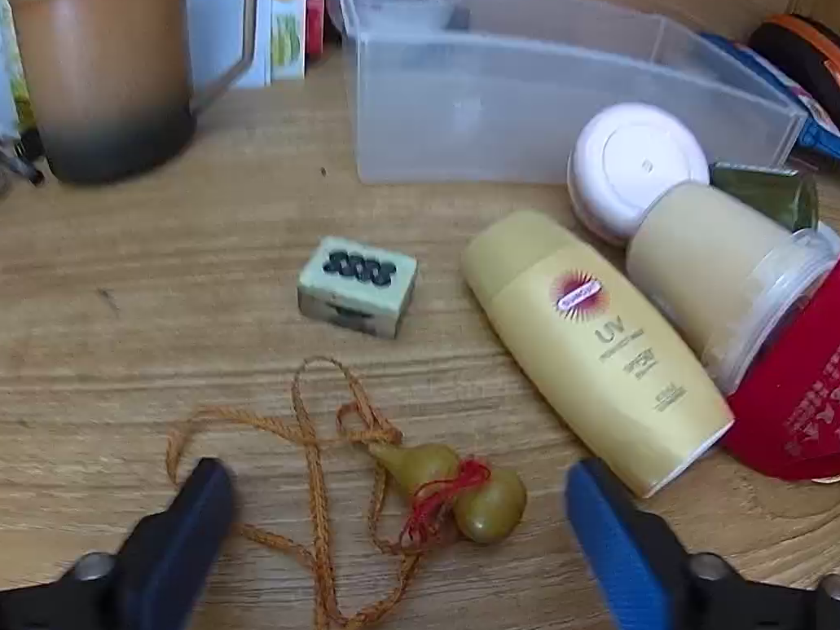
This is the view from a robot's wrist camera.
**Question:** Between the brown mug near (108, 67) and the red pouch near (817, 393), which is further from where the shot was taken?
**Answer:** brown mug

**Question:** What is the distance between the camera and the yellow sunscreen bottle near (597, 348)? (Unit: m) No need to be exact. Leave out the unit.
**Answer:** 0.13

**Question:** Which is farther from the spot the photo was taken from, the pink round case near (634, 165) or the small green gourd pendant near (459, 486)?
**Answer:** pink round case

**Question:** Would you mind estimating how wide the small green box near (358, 288) is? (Unit: m) No need to be exact. Leave out the unit.
**Answer:** 0.04

